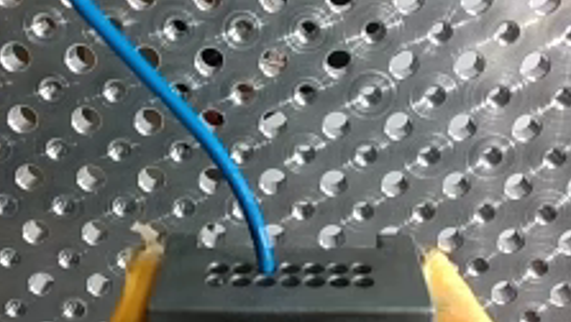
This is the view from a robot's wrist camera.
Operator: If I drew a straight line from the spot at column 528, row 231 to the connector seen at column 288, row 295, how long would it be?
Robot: 16.1 centimeters.
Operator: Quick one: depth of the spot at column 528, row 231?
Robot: 25.9 centimeters.
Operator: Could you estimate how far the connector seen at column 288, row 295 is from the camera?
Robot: 12.0 centimeters.
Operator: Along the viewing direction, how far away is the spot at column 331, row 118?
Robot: 24.5 centimeters.
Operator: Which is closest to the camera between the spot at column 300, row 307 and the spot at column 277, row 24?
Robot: The spot at column 300, row 307.
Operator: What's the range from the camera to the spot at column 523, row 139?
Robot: 24.7 centimeters.
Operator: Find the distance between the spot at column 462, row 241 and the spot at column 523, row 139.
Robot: 4.0 centimeters.
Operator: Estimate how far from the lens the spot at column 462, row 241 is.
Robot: 26.1 centimeters.
